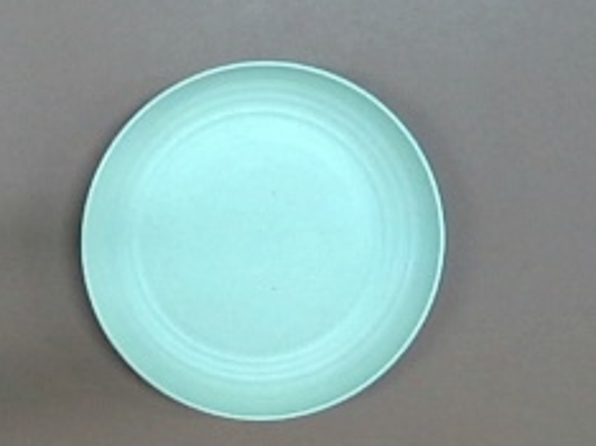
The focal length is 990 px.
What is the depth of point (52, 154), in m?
0.617
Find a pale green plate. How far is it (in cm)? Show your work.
Location: (263, 240)
Edge pixels: (80, 242), (444, 242)
Apparent size = 444 - 80 = 364 px
Actual size ~ 22.4 cm
Depth = focal length * actual size / apparent size = 990 * 22.4 / 364 = 60.9 cm
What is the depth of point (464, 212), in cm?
62.8
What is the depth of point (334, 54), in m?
0.611
